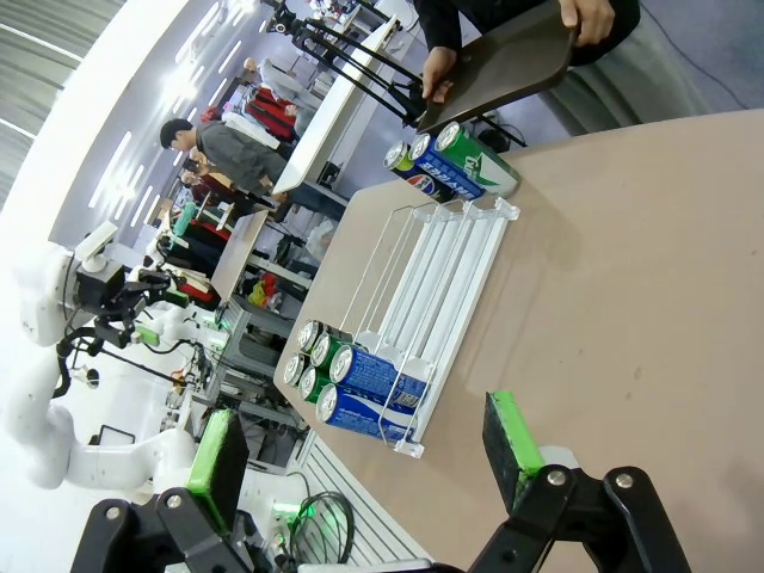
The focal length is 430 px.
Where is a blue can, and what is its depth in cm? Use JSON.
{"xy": [423, 154], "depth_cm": 63.8}
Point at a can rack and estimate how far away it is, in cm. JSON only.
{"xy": [455, 235], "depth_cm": 69.6}
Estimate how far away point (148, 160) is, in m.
3.990
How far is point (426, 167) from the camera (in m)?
0.667
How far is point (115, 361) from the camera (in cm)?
254.2
